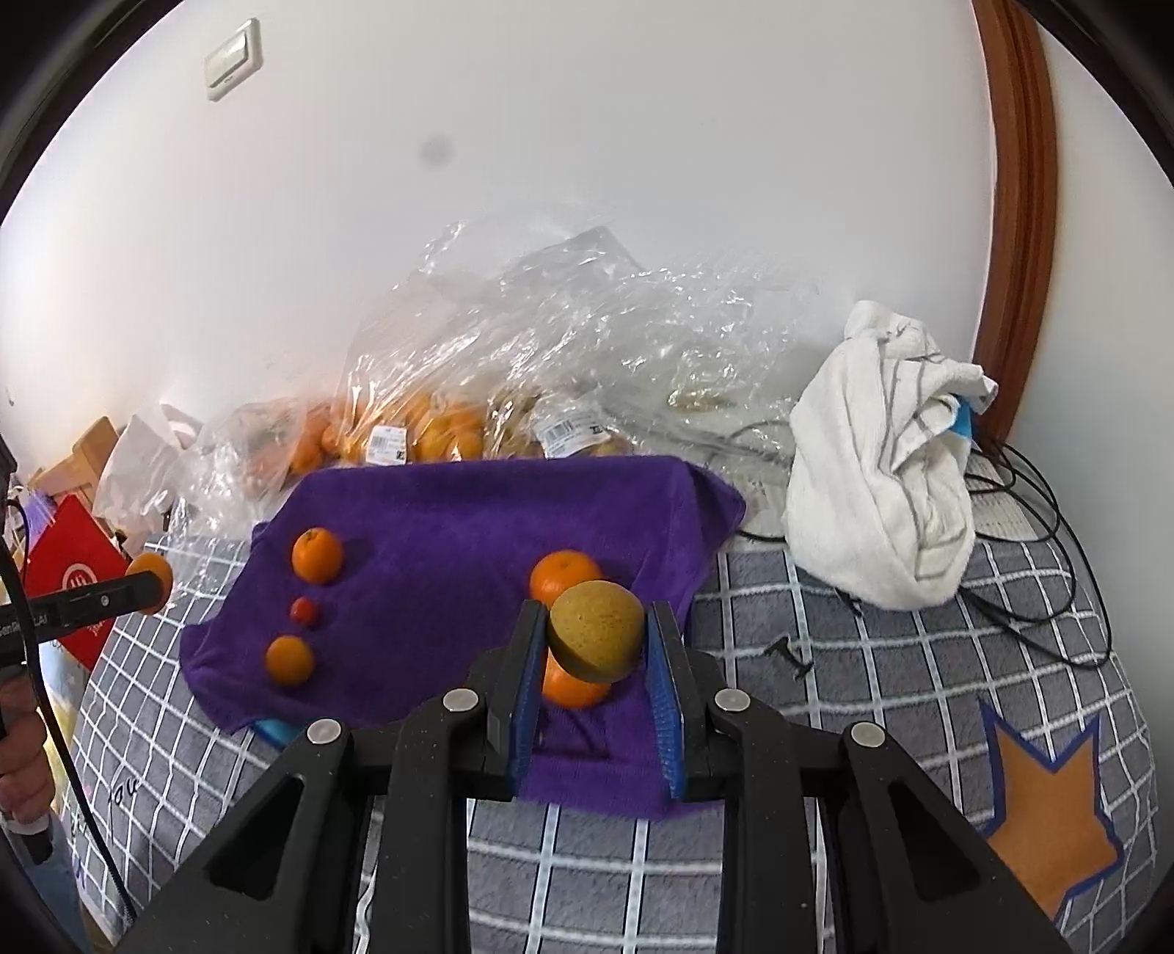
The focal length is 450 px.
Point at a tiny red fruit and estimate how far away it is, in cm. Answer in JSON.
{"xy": [303, 610], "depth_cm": 26.0}
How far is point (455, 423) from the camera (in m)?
0.396
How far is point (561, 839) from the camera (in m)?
0.168
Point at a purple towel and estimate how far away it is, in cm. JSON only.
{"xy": [442, 544], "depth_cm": 31.6}
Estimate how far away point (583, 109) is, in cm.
27.5
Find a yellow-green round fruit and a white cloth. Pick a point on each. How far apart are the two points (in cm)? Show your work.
Yellow-green round fruit: at (596, 621), depth ~ 10.8 cm
White cloth: at (878, 501), depth ~ 20.8 cm
Offset in the image plane ~ 15.4 cm
Depth offset = 20.8 - 10.8 = 10.0 cm
Straight-line distance = sqrt(offset in the image plane**2 + depth offset**2) = sqrt(15.4**2 + 10.0**2) = 18.4 cm
